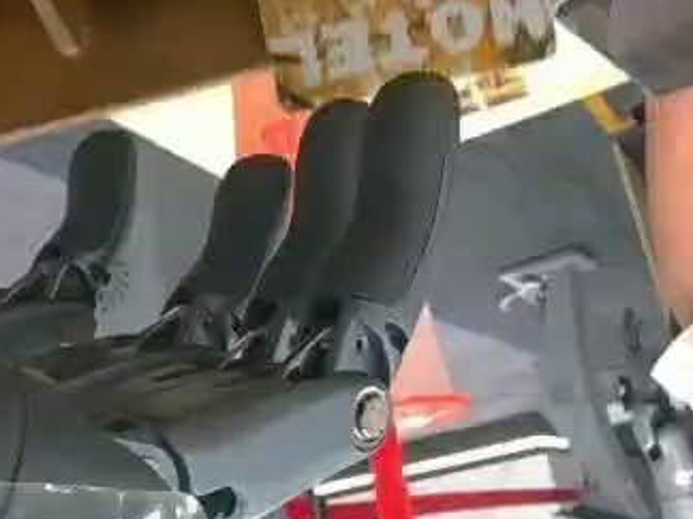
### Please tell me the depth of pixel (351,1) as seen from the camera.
It's roughly 18.3cm from the lens.

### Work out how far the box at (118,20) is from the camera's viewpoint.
19.6cm from the camera.

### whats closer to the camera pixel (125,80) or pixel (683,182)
Pixel (125,80).

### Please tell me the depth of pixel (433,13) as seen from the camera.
I'd say 17.9cm.

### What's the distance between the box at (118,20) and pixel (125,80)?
~1.4cm

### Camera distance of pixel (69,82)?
Depth: 19.4cm.

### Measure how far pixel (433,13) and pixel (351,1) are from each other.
I get 1.7cm.

